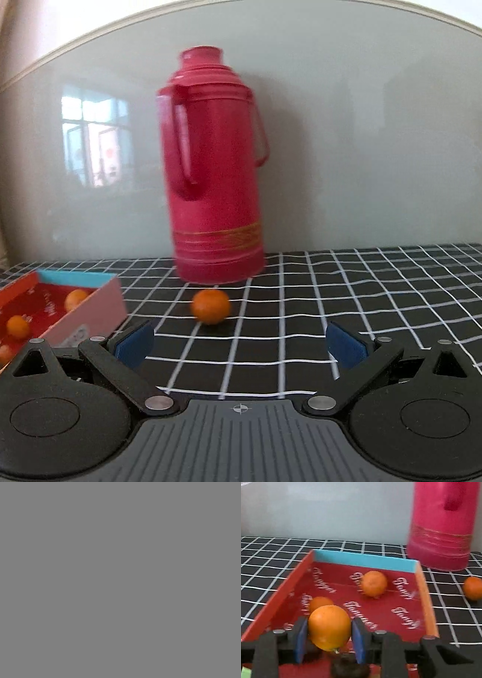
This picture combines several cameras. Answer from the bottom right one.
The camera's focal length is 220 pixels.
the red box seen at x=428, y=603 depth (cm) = 24.0
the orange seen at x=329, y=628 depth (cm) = 13.0
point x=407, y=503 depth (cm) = 52.8
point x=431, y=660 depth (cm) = 8.0
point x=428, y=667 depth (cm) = 8.2
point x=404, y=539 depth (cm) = 56.9
